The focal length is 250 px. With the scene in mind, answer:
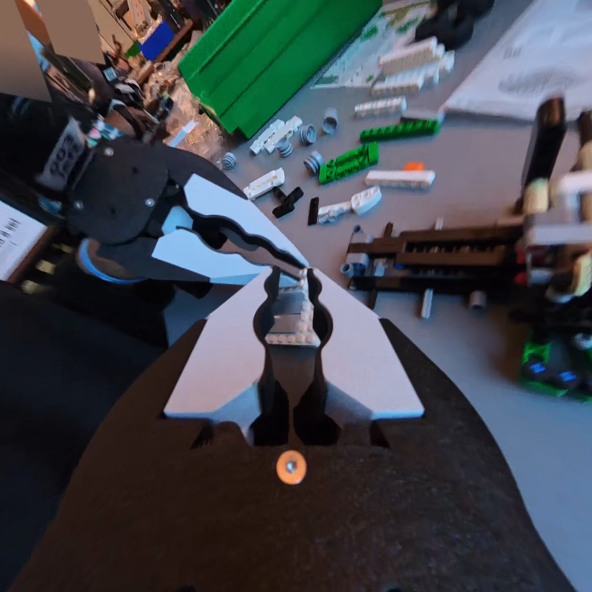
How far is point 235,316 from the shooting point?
9.6 centimetres

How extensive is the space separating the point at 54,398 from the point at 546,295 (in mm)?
296

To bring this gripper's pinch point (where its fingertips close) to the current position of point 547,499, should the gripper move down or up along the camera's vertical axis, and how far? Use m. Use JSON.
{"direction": "down", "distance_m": 0.095}

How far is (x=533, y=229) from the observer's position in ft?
0.316

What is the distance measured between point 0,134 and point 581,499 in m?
0.260

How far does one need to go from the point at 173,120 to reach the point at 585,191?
0.598 metres

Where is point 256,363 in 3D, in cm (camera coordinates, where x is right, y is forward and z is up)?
(-1.2, 7.7, -2.1)

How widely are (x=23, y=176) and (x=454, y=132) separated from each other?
0.278 meters

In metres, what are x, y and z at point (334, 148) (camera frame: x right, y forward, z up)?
(0.042, 0.268, 0.160)

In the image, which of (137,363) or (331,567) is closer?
(331,567)

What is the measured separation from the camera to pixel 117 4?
3.470m

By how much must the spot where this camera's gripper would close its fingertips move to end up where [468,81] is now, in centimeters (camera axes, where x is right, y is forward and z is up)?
(14.6, 5.6, 16.4)

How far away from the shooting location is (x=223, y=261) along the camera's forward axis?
0.168 meters

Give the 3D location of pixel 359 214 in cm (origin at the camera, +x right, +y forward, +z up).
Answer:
(5.4, 21.0, 6.9)

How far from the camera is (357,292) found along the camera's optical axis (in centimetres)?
17.9

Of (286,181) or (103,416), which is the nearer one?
(103,416)

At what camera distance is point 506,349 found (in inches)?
4.85

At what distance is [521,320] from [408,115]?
0.201 metres

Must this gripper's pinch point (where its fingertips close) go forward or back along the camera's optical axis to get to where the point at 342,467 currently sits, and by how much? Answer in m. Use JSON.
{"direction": "back", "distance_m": 0.103}

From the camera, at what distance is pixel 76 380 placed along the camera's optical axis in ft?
0.653

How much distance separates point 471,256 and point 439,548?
0.420 ft

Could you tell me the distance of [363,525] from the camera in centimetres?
4.2

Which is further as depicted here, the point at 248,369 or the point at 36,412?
the point at 36,412

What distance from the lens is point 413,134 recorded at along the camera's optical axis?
21.5cm

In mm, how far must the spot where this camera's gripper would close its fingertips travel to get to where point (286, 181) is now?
181

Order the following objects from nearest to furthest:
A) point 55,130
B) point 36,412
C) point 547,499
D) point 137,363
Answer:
point 547,499, point 55,130, point 36,412, point 137,363

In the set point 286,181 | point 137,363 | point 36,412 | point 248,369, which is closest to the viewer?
point 248,369
